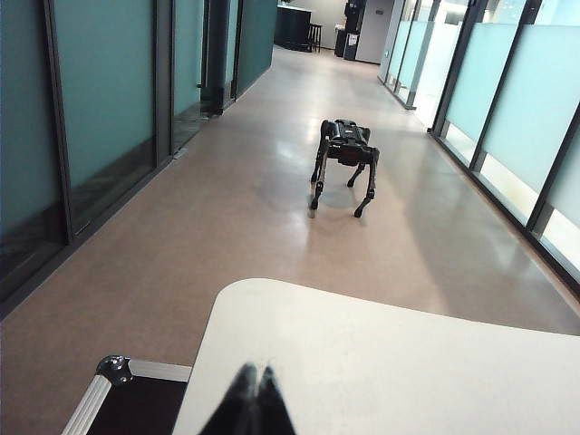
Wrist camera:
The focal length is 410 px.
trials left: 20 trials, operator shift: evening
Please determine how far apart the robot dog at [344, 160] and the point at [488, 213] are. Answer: roughly 1.15 m
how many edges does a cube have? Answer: a cube has 12 edges.
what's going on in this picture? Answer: a black four-legged robot is standing in a hallway lined with glass panels, with a pale rounded tabletop in the foreground.
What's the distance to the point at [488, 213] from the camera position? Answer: roughly 2.76 m
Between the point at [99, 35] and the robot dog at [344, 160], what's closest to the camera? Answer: the point at [99, 35]
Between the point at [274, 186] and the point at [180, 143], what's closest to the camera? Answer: the point at [274, 186]
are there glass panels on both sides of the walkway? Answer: yes, there are glass panels along both sides.
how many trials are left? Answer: there are 20 trials left.
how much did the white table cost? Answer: can't tell from the photo.
